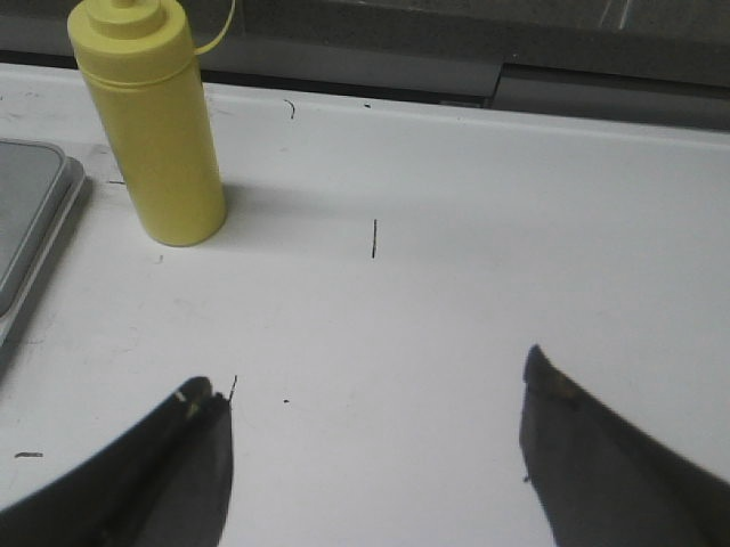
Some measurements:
In the gripper's frame of reference, is the bottle @ column 154, row 130 up or down from the jaws' axis, and how much? (Unit: millimeters) Return JSON. Use signs: + is up.
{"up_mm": 28}
Which way to the bottle @ column 154, row 130 from the tool tip, left or right? Return JSON.
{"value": "left"}
